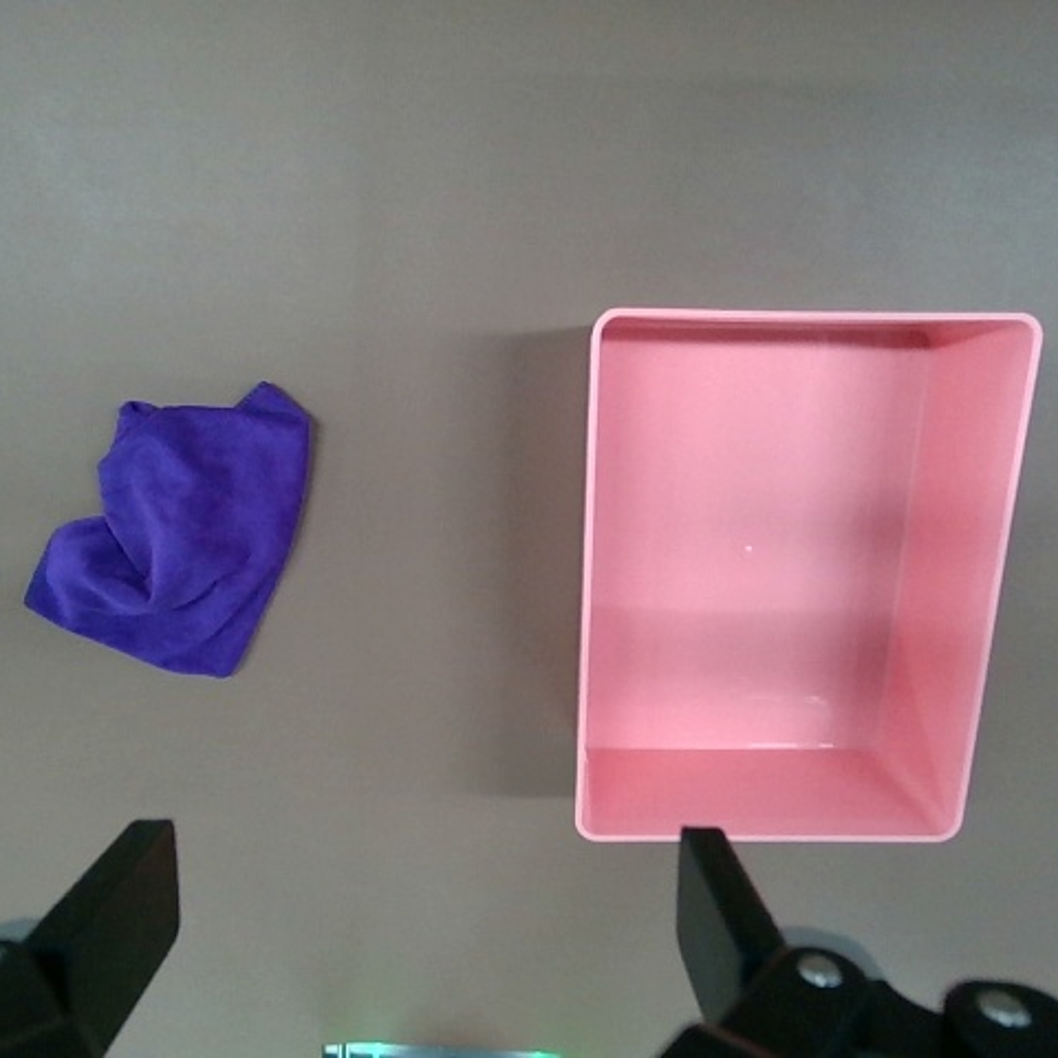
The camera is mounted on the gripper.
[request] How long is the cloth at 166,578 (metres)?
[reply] Around 0.190 metres.
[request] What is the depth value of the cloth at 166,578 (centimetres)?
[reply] Around 55.1 centimetres.
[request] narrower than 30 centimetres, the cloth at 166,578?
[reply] Yes.
